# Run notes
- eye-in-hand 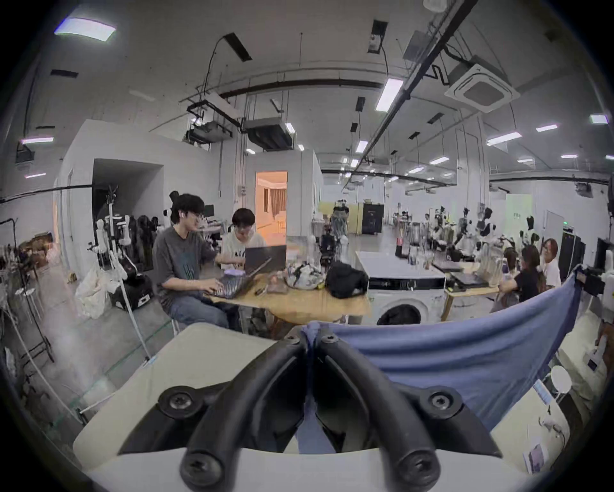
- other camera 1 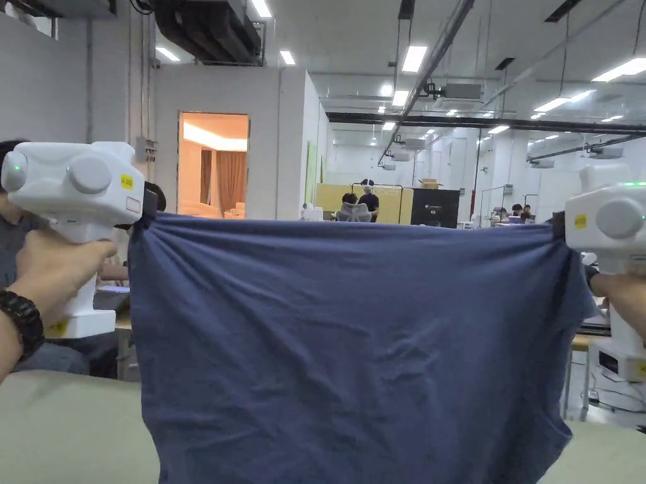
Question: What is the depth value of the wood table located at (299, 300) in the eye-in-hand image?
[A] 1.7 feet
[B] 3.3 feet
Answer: B

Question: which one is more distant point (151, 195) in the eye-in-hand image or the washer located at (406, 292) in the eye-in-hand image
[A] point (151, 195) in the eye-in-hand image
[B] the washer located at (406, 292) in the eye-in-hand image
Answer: A

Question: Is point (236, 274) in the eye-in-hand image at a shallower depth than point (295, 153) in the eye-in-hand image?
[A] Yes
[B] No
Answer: A

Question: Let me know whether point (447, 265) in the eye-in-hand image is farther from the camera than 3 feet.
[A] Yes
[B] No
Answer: A

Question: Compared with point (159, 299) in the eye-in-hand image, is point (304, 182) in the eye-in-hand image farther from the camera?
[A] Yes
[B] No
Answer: A

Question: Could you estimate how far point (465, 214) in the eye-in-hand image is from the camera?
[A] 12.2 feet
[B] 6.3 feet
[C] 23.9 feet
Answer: A

